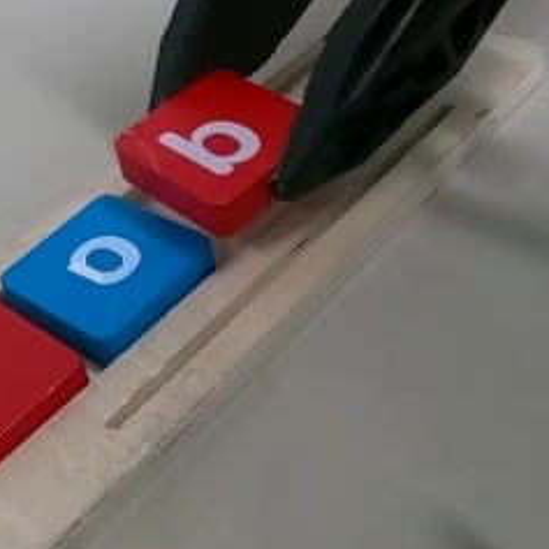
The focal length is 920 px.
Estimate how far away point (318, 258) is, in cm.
17.4
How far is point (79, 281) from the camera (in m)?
0.174
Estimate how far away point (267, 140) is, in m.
0.175
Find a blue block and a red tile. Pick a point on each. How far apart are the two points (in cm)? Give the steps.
Blue block: at (114, 267), depth ≈ 17.5 cm
Red tile: at (202, 154), depth ≈ 17.3 cm
Offset in the image plane ≈ 2.7 cm
Depth offset = 17.5 - 17.3 = 0.2 cm
Distance = sqrt(offset in the image plane^2 + depth offset^2) = sqrt(2.7^2 + 0.2^2) = 2.7 cm
